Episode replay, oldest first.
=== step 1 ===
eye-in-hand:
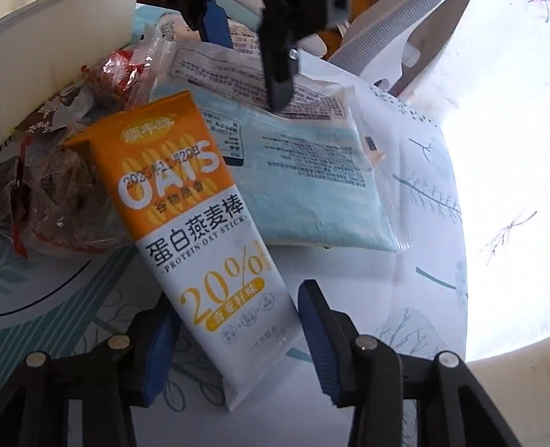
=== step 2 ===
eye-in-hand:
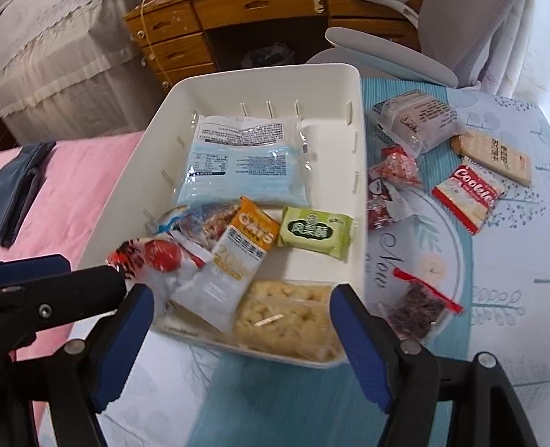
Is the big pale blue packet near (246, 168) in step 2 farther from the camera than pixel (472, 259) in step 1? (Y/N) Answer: Y.
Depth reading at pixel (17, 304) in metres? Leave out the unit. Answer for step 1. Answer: 0.097
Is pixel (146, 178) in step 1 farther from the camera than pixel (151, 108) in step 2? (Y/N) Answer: N.
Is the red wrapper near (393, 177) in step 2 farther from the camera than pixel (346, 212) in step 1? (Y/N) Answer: Y.
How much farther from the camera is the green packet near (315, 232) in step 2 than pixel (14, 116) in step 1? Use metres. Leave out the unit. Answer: 0.153
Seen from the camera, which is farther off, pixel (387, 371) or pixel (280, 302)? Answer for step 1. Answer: pixel (280, 302)
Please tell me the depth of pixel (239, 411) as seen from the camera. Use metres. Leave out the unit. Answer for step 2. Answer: 0.223
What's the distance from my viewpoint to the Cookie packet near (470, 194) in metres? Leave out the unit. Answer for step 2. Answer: 0.271
